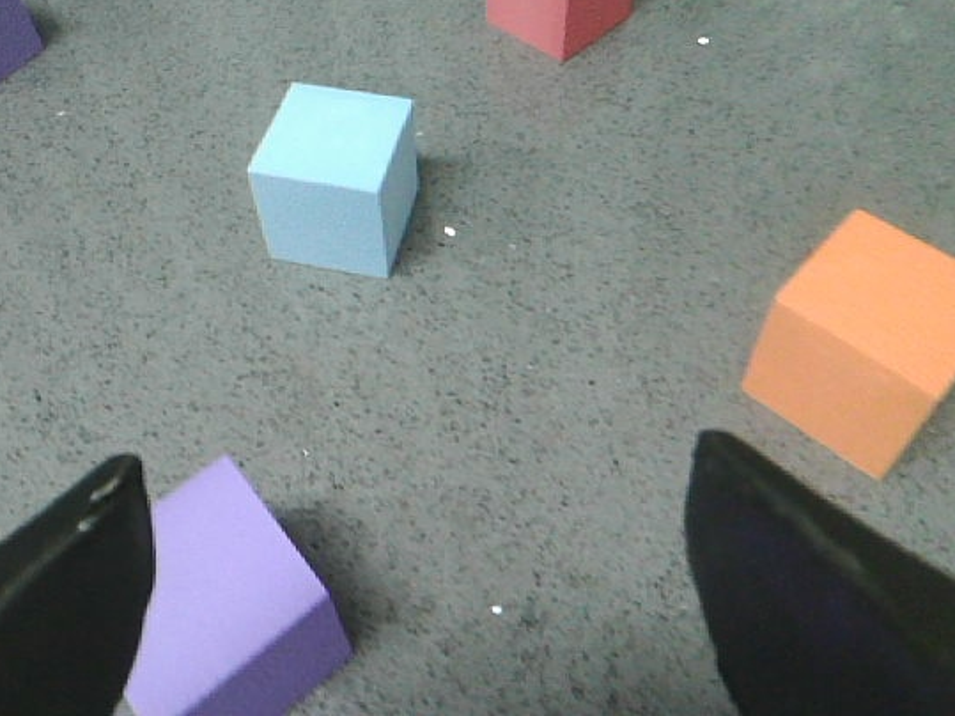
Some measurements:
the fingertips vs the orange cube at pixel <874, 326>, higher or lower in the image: Lower.
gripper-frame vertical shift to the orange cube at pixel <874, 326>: Down 54 mm.
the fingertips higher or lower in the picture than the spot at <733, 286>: Lower.
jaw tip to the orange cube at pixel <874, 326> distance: 244 mm.
